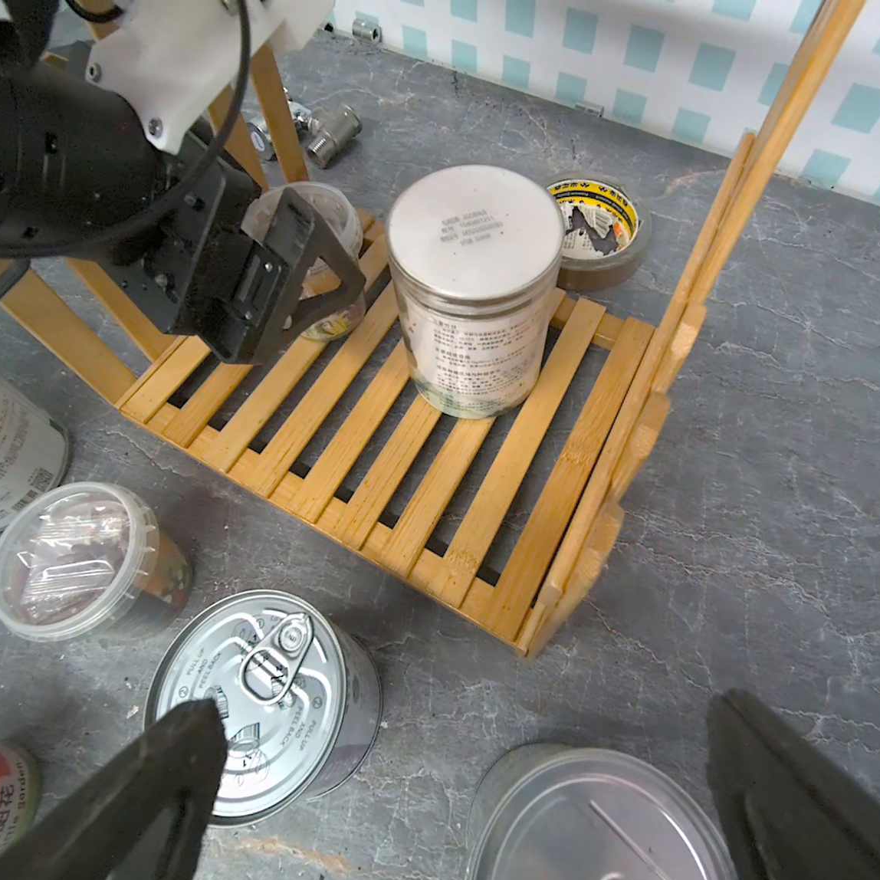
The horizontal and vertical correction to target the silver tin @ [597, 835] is 0.037 metres to the right and 0.069 metres down.
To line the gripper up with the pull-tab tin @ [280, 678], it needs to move 0.071 metres to the left.
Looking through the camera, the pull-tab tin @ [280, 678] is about 0.197 metres away.
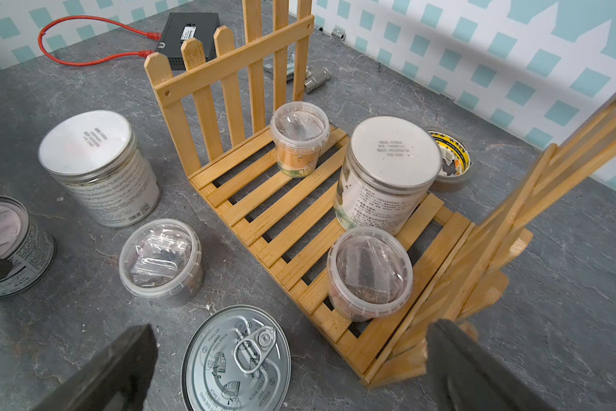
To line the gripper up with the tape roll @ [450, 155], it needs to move 0.233 metres to the right.
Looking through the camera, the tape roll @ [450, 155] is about 0.424 metres away.
